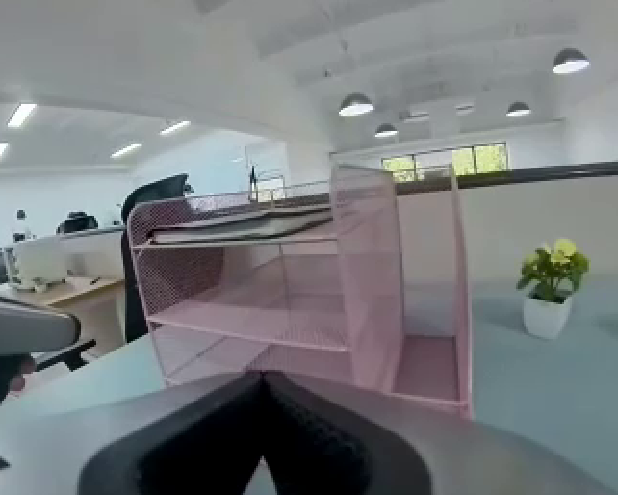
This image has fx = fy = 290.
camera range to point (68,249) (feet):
4.7
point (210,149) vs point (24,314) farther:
point (210,149)
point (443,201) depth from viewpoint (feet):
2.3
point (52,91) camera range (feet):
5.5
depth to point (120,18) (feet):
6.6
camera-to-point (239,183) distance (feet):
17.4
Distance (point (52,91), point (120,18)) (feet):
3.5
